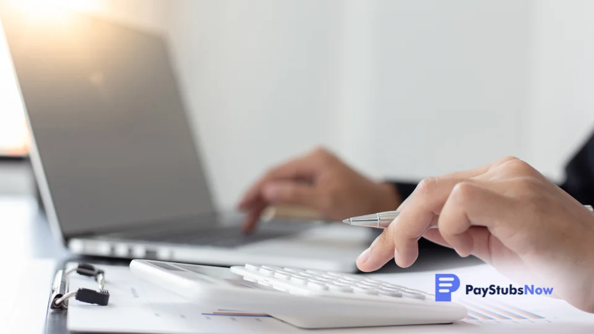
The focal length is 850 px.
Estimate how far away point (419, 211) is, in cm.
45.2
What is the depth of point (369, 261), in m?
0.479
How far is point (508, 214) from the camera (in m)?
0.433
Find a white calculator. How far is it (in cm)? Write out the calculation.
Location: (301, 294)
Edges: (132, 272), (464, 314)
Size in pixels = sqrt((464 - 132)**2 + (314 - 272)**2) = 335 px
True size ~ 17.0 cm
Depth = focal length * true size / size in pixels = 850 * 17.0 / 335 = 43.1 cm
